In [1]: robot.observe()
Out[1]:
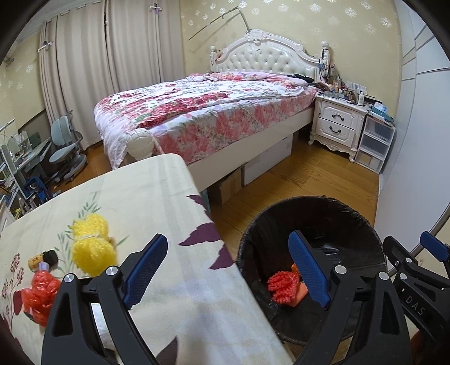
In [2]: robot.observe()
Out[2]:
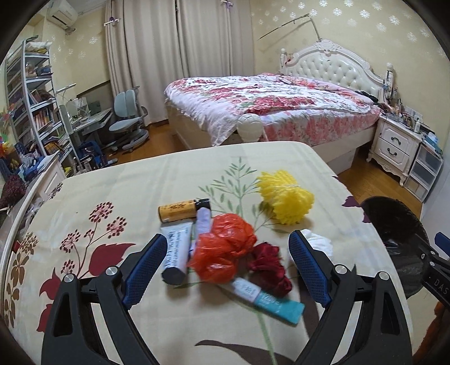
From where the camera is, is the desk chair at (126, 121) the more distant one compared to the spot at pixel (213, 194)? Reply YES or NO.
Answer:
YES
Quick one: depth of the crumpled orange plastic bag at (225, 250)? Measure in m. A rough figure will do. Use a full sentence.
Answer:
The z-distance from the camera to the crumpled orange plastic bag at (225, 250) is 0.14 metres.
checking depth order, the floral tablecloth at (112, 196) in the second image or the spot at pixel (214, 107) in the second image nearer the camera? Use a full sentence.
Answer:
When the floral tablecloth at (112, 196) in the second image and the spot at pixel (214, 107) in the second image are compared by distance to the camera, the closer is the floral tablecloth at (112, 196) in the second image.
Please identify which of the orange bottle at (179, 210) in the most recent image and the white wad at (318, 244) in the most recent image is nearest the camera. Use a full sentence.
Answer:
From the camera's viewpoint, the closer of the orange bottle at (179, 210) in the most recent image and the white wad at (318, 244) in the most recent image is the white wad.
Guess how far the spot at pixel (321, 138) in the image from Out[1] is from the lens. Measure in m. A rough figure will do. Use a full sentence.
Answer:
The z-distance from the camera to the spot at pixel (321, 138) in the image from Out[1] is 1.53 metres.
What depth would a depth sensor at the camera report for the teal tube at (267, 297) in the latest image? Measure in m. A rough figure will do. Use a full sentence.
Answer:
The camera sees the teal tube at (267, 297) in the latest image at a depth of 0.14 metres.
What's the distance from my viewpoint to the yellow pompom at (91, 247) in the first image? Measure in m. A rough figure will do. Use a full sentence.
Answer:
The z-distance from the camera to the yellow pompom at (91, 247) in the first image is 0.13 metres.
